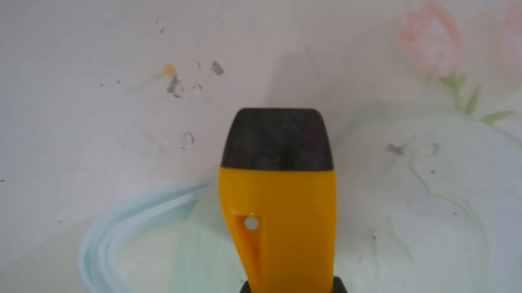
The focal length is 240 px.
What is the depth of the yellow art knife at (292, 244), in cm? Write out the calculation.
Real span: about 3.0 cm
Edges: (235, 244), (335, 244)
Apparent span = 335 - 235 = 100 px
Distance from the camera = focal length * real span / apparent span = 240 * 3.0 / 100 = 7.2 cm
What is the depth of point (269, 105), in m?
0.103
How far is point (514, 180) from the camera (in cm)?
10.1
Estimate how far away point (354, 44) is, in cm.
9.9
